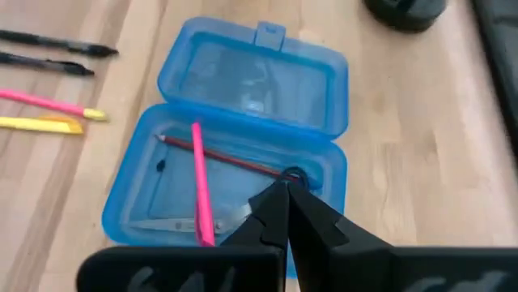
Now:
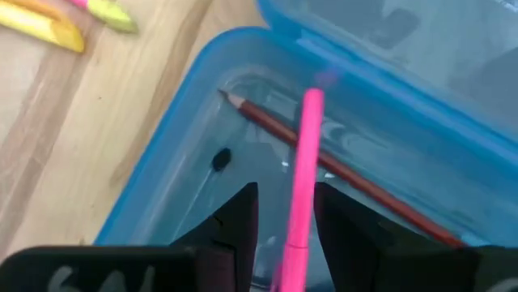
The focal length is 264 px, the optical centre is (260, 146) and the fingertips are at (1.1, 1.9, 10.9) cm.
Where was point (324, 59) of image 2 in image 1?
[195, 110]
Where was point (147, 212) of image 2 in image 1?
[129, 197]
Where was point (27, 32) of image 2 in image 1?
[54, 131]
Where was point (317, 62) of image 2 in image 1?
[191, 111]
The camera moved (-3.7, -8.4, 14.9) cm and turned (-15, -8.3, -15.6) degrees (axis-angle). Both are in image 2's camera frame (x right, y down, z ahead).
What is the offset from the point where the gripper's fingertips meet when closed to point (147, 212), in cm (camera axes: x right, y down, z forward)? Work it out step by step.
Match in image 1: (129, 197)
Lens distortion: small
Without the rotation = (129, 197) rotated by (15, 8.3, 15.6) degrees = (174, 97)
Shift in y = 97 - 212 = -115 px
Pixels from centre = 97 - 146 = -49 px
Depth = (focal length * move down - pixels from centre * move ahead) / shift = (264 * (-8.4) - (-49) * 14.9) / (-115) = (-2217.6 - (-730.1)) / (-115) = -1487.5 / (-115) = 12.9 cm
Right of the camera = (x - centre x) * depth / focal length = (147 - 260) * 12.9 / 264 = -5.5 cm
Down from the camera = (y - centre y) * depth / focal length = (212 - 146) * 12.9 / 264 = 3.2 cm
From the fingertips = (right, down, depth) - fingertips = (-5.5, 3.2, 12.9) - (1.1, 1.9, 10.9) = (-6.6, 1.3, 2.0) cm
Between the fingers? no
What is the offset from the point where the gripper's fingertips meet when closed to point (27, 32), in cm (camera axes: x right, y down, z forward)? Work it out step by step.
Match in image 1: (54, 131)
Lens distortion: small
Without the rotation = (54, 131) rotated by (15, 8.3, 15.6) degrees = (117, 15)
Shift in x = 117 - 27 = 90 px
Pixels from centre = 117 - 260 = -143 px
Depth = (focal length * move right - pixels from centre * move ahead) / shift = (264 * (-3.7) - (-143) * 14.9) / 90 = (-976.8 - (-2130.7)) / 90 = 1153.9 / 90 = 12.8 cm
Right of the camera = (x - centre x) * depth / focal length = (27 - 260) * 12.8 / 264 = -11.3 cm
Down from the camera = (y - centre y) * depth / focal length = (32 - 146) * 12.8 / 264 = -5.5 cm
From the fingertips = (right, down, depth) - fingertips = (-11.3, -5.5, 12.8) - (1.1, 1.9, 10.9) = (-12.4, -7.4, 1.9) cm
Between the fingers? no
